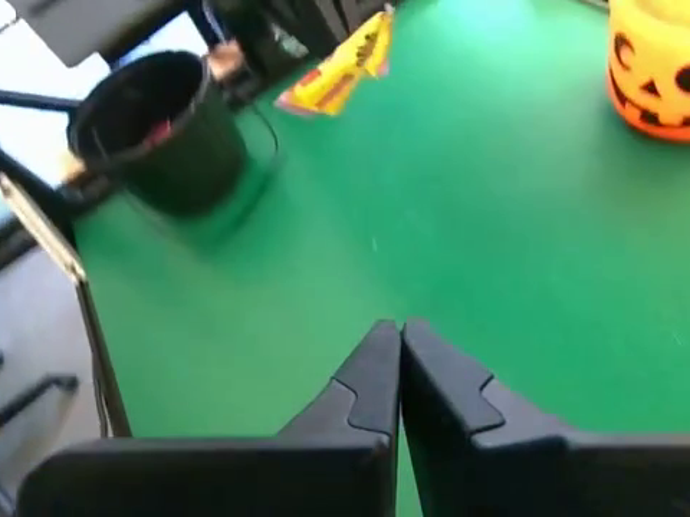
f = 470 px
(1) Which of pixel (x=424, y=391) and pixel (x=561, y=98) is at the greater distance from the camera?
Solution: pixel (x=561, y=98)
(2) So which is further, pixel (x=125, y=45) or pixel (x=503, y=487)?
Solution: pixel (x=125, y=45)
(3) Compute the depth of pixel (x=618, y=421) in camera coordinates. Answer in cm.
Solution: about 33.8 centimeters
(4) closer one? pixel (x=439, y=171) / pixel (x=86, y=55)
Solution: pixel (x=439, y=171)
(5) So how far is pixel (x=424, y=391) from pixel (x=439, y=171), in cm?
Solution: about 45.8 centimeters
